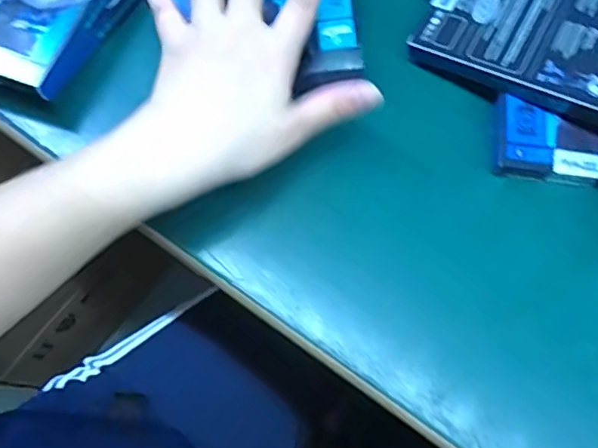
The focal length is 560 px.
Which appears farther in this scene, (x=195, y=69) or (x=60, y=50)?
(x=60, y=50)

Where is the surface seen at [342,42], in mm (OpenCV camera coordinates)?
(30, -124, 370)

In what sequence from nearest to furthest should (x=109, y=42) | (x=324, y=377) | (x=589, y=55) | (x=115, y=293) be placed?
1. (x=589, y=55)
2. (x=109, y=42)
3. (x=324, y=377)
4. (x=115, y=293)

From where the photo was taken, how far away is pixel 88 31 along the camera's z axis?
1.229 feet

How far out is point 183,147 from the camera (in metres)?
0.31

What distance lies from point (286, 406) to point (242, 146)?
37.0 centimetres

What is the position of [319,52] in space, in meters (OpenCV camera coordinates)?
(0.014, -0.116, 0.369)

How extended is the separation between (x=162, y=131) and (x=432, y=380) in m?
0.21

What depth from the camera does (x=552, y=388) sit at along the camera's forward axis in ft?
1.07

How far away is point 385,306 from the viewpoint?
0.35 m

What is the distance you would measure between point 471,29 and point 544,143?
90 millimetres

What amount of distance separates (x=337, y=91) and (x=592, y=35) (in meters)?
0.17

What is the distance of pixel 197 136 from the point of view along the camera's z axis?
31.0 centimetres

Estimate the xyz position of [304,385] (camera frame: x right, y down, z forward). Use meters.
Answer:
(0.006, 0.167, 0.610)

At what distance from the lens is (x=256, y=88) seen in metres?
0.31

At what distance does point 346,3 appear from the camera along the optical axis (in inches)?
14.82

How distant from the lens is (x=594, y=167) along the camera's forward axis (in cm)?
34.8

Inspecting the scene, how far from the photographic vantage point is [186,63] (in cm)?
31.1

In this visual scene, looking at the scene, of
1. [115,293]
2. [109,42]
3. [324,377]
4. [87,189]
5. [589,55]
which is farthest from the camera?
[115,293]

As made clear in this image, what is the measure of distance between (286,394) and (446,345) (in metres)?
0.31

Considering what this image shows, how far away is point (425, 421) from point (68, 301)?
65.5 centimetres

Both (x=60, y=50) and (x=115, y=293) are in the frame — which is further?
(x=115, y=293)

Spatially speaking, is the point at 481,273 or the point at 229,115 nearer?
the point at 229,115
